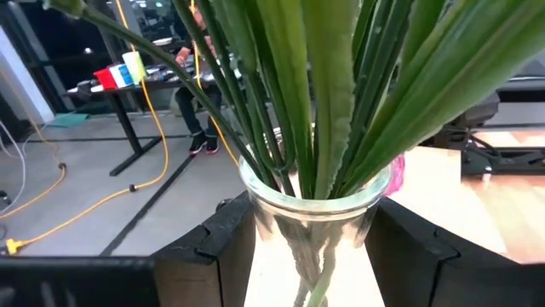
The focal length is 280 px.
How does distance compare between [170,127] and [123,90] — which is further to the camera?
[170,127]

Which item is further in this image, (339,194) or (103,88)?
(103,88)

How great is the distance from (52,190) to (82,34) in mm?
1926

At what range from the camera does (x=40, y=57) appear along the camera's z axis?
11.137ft

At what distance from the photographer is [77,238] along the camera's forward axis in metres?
1.78

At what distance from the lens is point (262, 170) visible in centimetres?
7.5

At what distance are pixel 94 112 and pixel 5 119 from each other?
0.91 metres

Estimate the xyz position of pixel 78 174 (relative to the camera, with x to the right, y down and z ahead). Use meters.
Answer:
(-1.799, 0.164, 2.505)

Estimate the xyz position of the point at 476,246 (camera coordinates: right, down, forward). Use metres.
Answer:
(0.046, 0.020, 0.062)

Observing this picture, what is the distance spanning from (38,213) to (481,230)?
8.865ft

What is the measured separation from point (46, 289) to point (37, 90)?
470.6cm

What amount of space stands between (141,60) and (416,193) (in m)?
2.00

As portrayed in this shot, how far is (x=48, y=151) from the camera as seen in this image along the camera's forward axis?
3070 mm

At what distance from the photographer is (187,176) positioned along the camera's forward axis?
2223mm

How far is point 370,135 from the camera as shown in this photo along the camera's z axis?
0.06 meters

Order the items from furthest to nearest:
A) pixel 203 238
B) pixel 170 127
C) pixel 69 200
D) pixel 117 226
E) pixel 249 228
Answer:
pixel 170 127 > pixel 69 200 > pixel 117 226 > pixel 249 228 > pixel 203 238

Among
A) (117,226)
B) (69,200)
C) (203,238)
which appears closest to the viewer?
(203,238)

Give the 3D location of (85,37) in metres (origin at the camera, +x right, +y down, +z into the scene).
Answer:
(-2.210, -1.382, 3.184)

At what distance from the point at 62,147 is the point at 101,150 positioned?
633 mm

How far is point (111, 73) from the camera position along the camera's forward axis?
1853mm

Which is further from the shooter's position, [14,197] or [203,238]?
[14,197]

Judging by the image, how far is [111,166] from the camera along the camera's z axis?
254.1 centimetres

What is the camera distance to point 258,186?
0.249 ft
